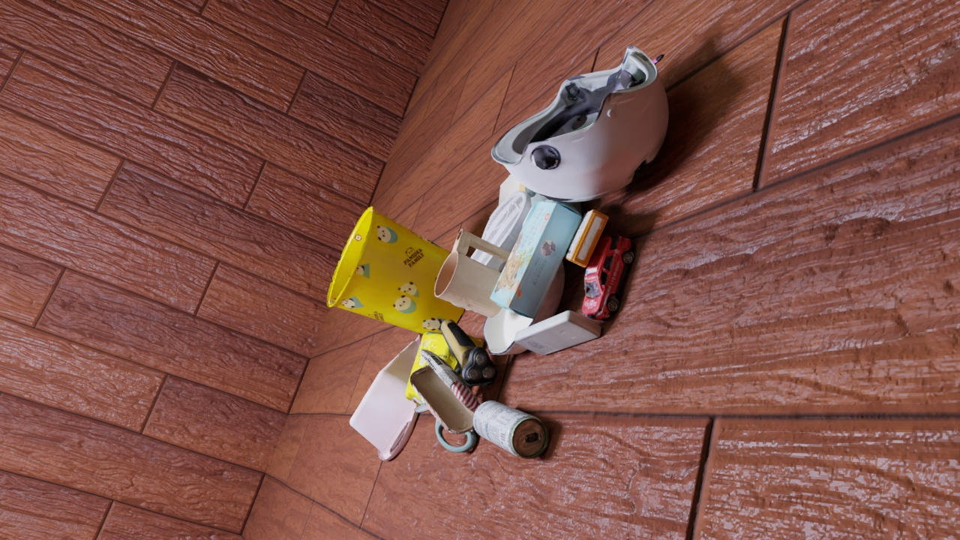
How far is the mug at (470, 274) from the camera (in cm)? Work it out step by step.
Edges: (489, 243), (461, 307)
True size ≈ 11.9 cm
Size in pixels = sqrt((489 - 461)^2 + (307 - 243)^2) = 70 px
Focal length ≈ 690 px
Distance from the camera = focal length * true size / size in pixels = 690 * 11.9 / 70 = 117.3 cm
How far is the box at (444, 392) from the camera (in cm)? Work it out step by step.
Edges: (419, 368), (474, 429)
True size ≈ 13.6 cm
Size in pixels = sqrt((474 - 419)^2 + (429 - 368)^2) = 82 px
Distance from the camera = focal length * true size / size in pixels = 690 * 13.6 / 82 = 114.4 cm
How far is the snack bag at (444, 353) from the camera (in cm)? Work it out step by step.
Edges: (471, 336), (408, 399)
True size ≈ 17.4 cm
Size in pixels = sqrt((471 - 408)^2 + (399 - 336)^2) = 89 px
Distance from the camera = focal length * true size / size in pixels = 690 * 17.4 / 89 = 134.9 cm
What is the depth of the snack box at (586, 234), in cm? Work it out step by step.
Edges: (599, 211), (574, 264)
True size ≈ 8.3 cm
Size in pixels = sqrt((599 - 574)^2 + (264 - 211)^2) = 59 px
Distance from the camera = focal length * true size / size in pixels = 690 * 8.3 / 59 = 97.1 cm
